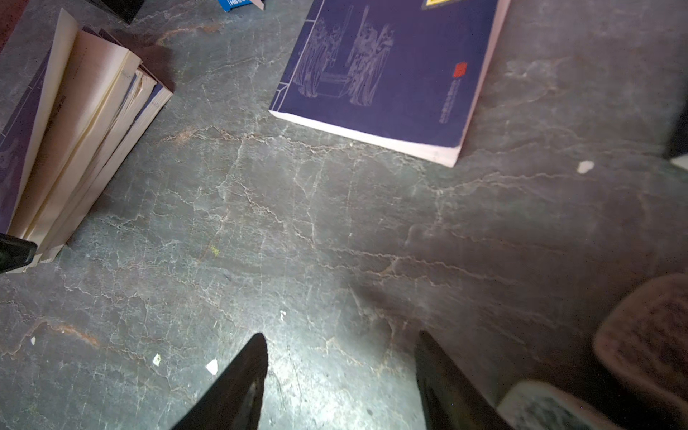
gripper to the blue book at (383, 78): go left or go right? Right
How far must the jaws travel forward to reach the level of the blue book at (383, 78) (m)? Approx. 0.106 m
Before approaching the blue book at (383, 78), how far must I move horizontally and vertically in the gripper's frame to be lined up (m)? Right by 0.026 m and up by 0.090 m
